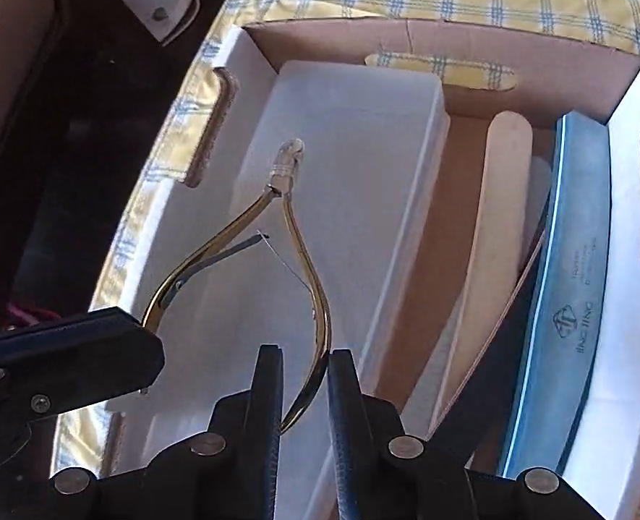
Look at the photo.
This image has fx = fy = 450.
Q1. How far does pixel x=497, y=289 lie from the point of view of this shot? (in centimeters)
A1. Around 15.8 cm

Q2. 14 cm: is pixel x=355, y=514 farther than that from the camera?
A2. No

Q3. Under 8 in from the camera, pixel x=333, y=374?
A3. Yes

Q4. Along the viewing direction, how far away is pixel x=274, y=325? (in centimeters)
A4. Around 15.0 cm

